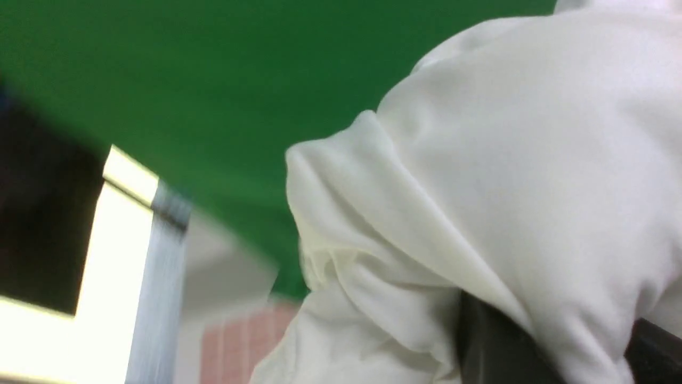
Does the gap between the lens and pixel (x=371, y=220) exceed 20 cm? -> no
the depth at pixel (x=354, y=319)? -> I'd estimate 11.2 cm.
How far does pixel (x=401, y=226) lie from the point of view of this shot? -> 10.1 cm from the camera.
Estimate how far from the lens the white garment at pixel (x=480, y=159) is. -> Roughly 10.1 cm from the viewpoint.
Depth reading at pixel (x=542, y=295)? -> That's 9.0 cm.
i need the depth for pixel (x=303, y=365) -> Roughly 11.3 cm.
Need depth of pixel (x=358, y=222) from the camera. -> 10.8 cm.
